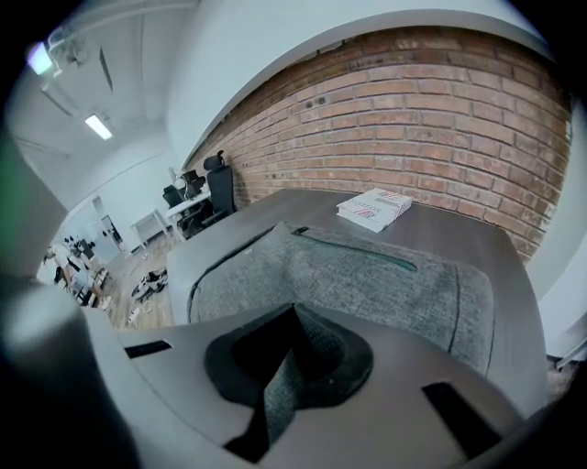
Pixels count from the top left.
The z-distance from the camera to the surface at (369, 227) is 0.379 m.
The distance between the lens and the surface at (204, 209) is 1.567 m.
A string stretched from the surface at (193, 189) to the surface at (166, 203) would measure 2.394 m.
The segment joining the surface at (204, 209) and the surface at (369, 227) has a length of 1.840 m.
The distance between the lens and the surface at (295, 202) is 0.649 m.
